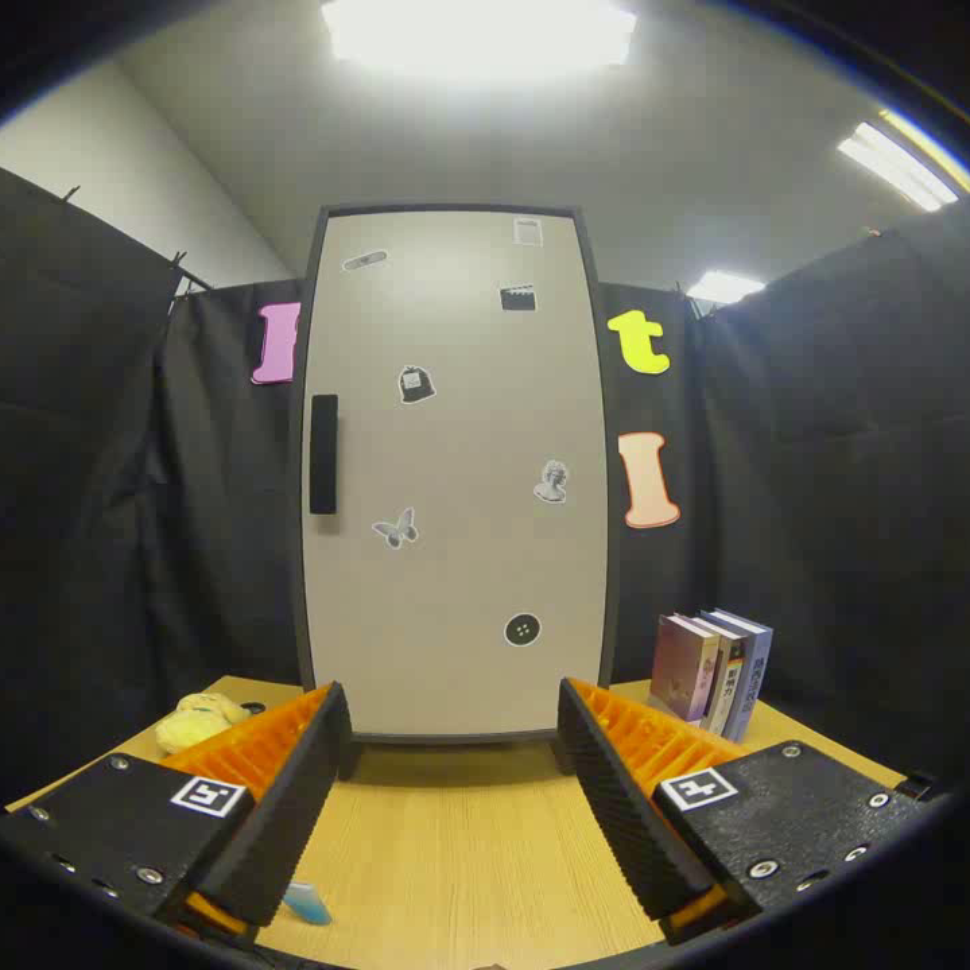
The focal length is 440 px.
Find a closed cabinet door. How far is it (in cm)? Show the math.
Pixel: (454, 472)
Edges: (300, 473), (609, 471)
Span in the image = √((609 − 300)² + (473 − 471)²) = 309 px
True span ≈ 33.3 cm
Distance from the camera = focal length × true span / span in the image = 440 × 33.3 / 309 = 47.4 cm
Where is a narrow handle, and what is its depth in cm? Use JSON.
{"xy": [322, 454], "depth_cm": 44.1}
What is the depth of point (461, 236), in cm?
46.7
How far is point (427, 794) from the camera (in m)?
0.432
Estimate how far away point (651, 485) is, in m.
1.196
